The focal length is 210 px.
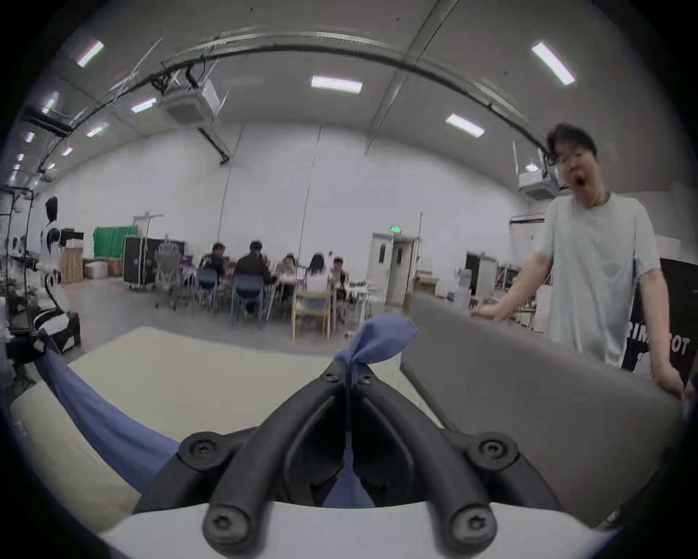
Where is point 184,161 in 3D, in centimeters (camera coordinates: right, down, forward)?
(-554.4, -399.7, 475.6)

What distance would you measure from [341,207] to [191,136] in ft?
20.080

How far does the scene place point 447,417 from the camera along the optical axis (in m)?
0.720

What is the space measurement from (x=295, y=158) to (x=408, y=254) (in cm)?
477.4

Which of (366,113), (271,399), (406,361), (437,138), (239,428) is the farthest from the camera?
(437,138)

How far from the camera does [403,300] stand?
6843 mm

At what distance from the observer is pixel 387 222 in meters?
6.221

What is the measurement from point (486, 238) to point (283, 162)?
792.4cm

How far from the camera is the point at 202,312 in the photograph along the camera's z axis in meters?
3.138

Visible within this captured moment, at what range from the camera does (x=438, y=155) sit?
20.657 ft

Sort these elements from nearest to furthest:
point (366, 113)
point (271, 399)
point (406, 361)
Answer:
point (271, 399) < point (406, 361) < point (366, 113)

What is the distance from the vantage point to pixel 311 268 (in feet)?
9.606

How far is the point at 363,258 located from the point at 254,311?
3662 mm

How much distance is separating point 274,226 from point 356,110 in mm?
4213

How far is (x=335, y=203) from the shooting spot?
5.878 m

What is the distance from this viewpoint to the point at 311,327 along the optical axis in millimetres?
3487

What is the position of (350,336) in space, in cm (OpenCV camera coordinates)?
(2.9, 90.7, 325.5)

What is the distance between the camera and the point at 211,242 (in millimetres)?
5319

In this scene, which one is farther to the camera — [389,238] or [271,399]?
[389,238]

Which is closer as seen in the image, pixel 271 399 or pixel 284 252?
pixel 271 399

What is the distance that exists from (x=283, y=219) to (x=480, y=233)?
23.492 feet

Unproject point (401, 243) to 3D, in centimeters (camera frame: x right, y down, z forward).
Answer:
(176.0, -121.4, 671.5)
